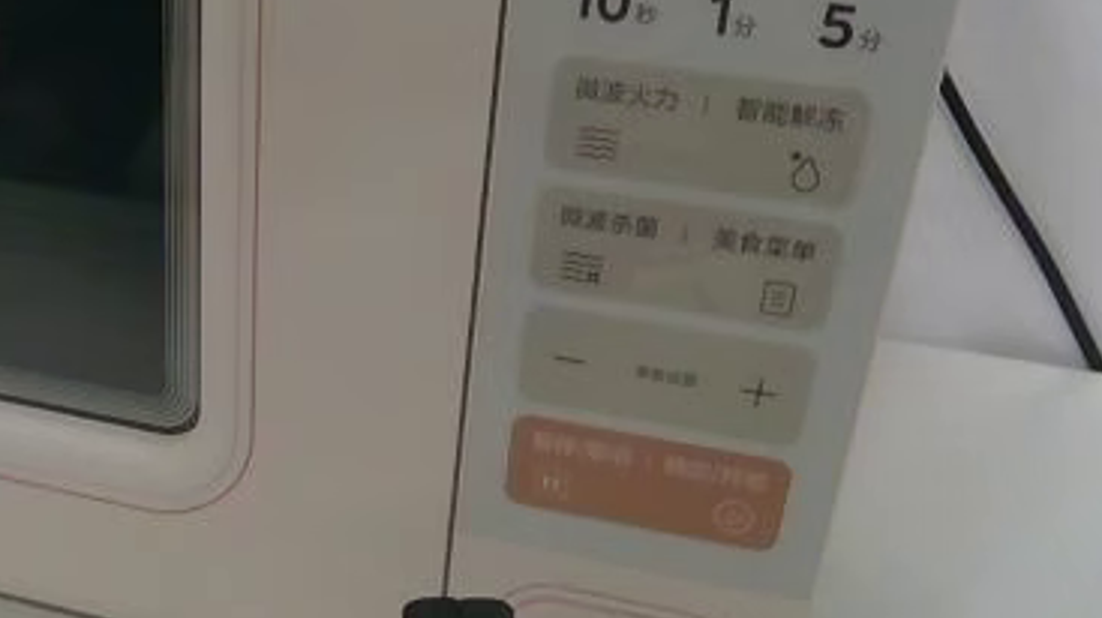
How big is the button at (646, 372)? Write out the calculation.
Real size ≈ 5.8 cm
Edges: (524, 353), (806, 398)
Apparent size = sqrt((806 - 524)^2 + (398 - 353)^2) = 286 px
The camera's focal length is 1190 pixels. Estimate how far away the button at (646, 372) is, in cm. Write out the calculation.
Distance = focal length * real size / apparent size = 1190 * 5.8 / 286 = 24.1 cm
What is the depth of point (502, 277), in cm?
24.6
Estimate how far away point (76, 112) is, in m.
0.264
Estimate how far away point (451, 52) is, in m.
0.232
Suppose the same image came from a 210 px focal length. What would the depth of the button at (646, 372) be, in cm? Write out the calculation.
Distance = focal length * real size / apparent size = 210 * 5.8 / 286 = 4.3 cm
